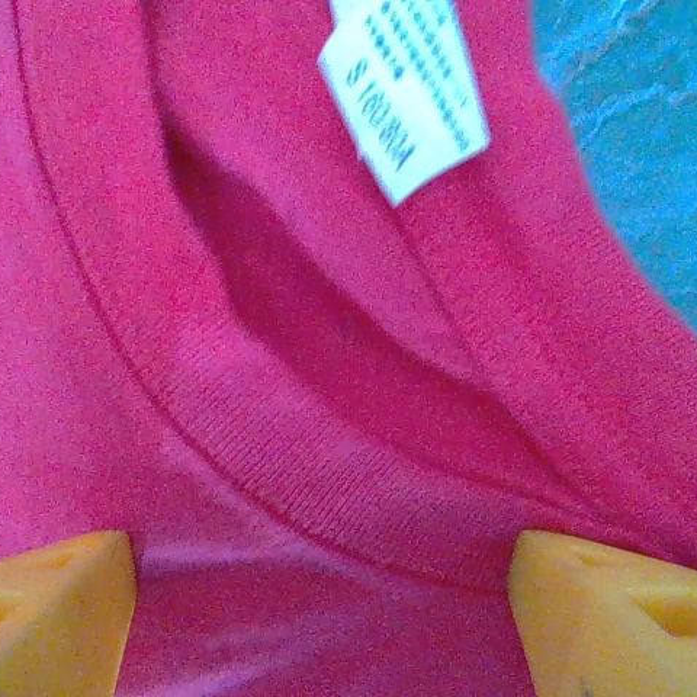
- Lateral shift needed to align the end effector with the white size label at x=402, y=95?
- Right 10mm.
- In the end effector frame, what up/down move lines me up with the ribbed collar at x=288, y=450?
- Up 20mm.
- Checking: how far is the white size label at x=402, y=95 from my camera right now?
- 71mm.
- I'm the arm. In my wrist camera, how far is the white size label at x=402, y=95 above or below where I'm pointing?
- Up 70mm.
- Looking at the image, how far left or right of the fingertips is the ribbed collar at x=288, y=450?
- Left 5mm.
